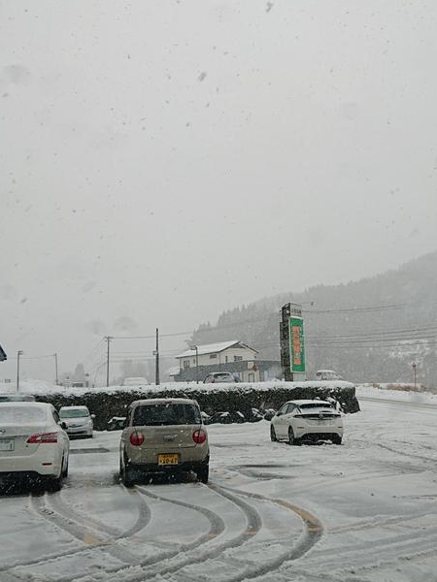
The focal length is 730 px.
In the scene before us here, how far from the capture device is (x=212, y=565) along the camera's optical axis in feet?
21.5

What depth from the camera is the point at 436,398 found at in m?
51.3

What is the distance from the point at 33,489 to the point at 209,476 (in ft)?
10.6

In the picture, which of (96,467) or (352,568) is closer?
(352,568)

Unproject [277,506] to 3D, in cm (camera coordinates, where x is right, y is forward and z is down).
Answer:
(82, 1004, 302)

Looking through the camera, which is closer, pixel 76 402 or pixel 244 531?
pixel 244 531

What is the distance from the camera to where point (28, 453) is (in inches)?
471

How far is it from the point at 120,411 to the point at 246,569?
2971 centimetres

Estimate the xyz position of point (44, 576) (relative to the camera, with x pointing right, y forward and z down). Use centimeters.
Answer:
(-149, 631, 246)

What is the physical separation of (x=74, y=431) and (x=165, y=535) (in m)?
21.5

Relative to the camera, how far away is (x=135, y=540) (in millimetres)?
7893

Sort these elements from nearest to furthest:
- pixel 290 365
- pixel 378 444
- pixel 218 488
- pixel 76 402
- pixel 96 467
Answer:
pixel 218 488 < pixel 96 467 < pixel 378 444 < pixel 76 402 < pixel 290 365

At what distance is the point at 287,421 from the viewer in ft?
72.9

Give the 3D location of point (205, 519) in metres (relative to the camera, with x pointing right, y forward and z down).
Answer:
(-0.16, 9.17, 2.89)

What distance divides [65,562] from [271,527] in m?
2.59

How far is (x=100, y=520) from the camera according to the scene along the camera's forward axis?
30.7 ft

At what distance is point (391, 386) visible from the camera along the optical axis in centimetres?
5914

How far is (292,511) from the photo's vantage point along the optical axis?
31.4 ft

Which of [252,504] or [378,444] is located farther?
[378,444]

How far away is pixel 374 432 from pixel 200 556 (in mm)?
20461

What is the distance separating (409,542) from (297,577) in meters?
1.94

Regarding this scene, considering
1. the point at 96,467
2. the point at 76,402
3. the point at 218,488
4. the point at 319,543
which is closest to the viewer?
the point at 319,543

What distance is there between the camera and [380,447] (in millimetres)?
20097
